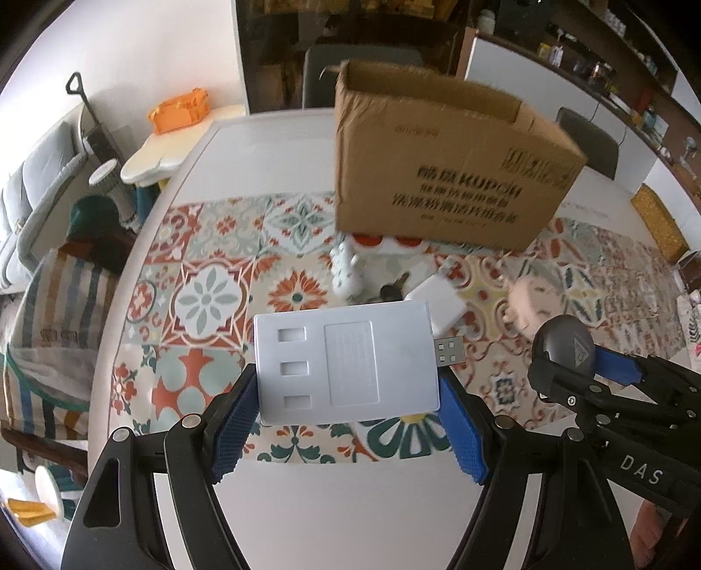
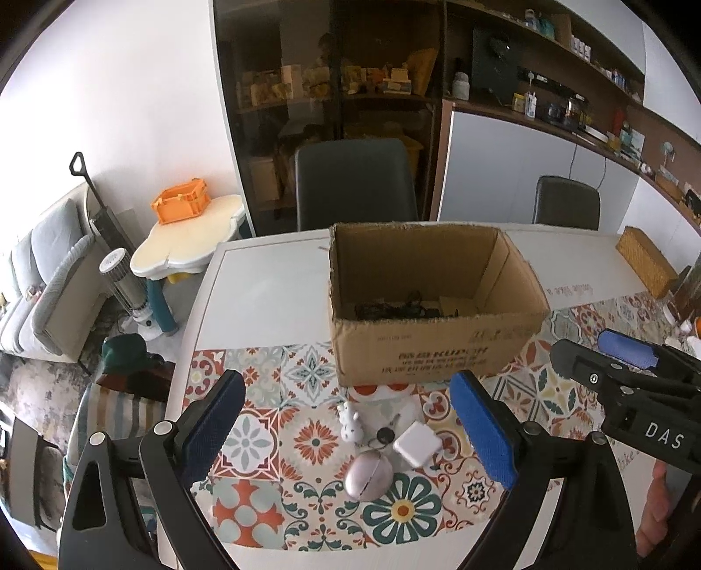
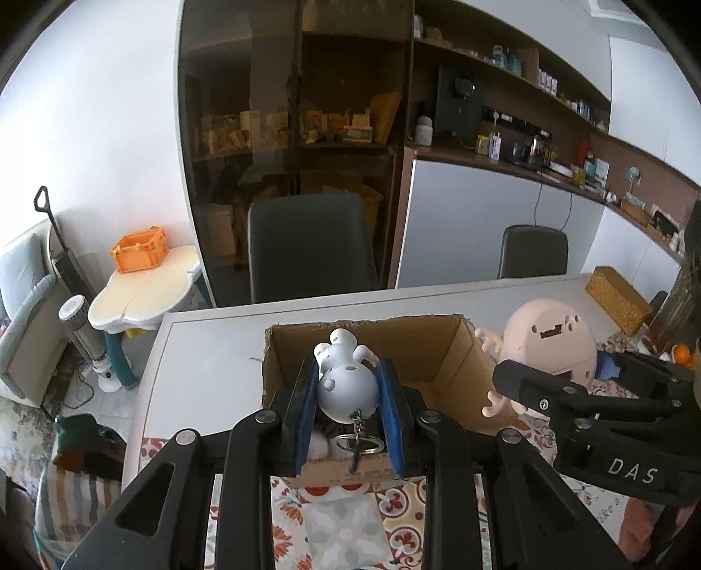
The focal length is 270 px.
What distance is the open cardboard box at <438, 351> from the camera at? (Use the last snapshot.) 340 mm or so.
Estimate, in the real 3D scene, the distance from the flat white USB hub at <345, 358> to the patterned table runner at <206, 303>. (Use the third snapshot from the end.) Straight line: 190 mm.
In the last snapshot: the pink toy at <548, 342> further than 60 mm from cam Yes.
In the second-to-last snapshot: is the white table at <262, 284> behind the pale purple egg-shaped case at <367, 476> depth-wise Yes.
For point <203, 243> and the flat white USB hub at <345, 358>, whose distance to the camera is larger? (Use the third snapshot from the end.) Point <203, 243>, by depth.
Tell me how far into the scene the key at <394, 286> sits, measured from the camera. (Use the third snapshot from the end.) Estimated at 243 mm.
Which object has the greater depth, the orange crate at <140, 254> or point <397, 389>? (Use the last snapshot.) I think the orange crate at <140, 254>.
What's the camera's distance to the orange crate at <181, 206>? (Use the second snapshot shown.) 1124 mm, roughly.
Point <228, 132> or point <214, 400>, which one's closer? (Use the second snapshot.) It's point <214, 400>.
